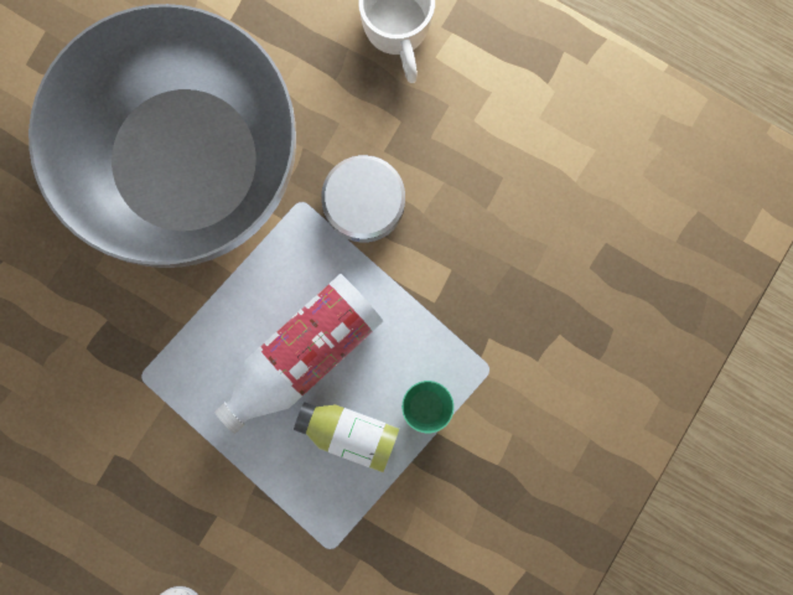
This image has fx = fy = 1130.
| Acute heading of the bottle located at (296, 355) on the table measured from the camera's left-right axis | 43 degrees |
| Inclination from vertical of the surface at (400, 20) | 90 degrees |
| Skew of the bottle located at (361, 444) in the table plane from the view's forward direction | 73 degrees |
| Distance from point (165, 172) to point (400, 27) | 289 mm |
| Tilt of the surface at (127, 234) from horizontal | 53 degrees |
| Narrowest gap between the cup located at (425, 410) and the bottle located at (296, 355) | 67 mm |
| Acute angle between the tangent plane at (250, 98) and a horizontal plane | 50 degrees |
